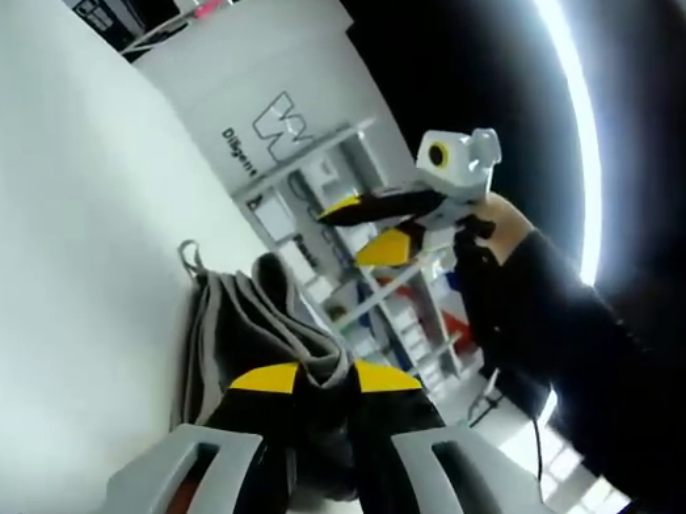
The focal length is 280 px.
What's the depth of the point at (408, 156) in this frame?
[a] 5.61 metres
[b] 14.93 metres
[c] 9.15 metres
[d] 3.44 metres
d
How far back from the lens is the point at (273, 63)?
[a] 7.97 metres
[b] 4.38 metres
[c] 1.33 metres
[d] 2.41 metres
d
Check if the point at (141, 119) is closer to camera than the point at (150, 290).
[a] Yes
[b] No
b
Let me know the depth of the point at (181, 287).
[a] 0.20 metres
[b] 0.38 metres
a
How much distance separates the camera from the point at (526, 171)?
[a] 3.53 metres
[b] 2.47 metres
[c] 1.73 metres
b
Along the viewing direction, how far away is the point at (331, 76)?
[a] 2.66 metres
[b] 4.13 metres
a
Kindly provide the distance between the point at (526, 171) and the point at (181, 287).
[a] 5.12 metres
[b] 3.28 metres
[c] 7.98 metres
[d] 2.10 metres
b
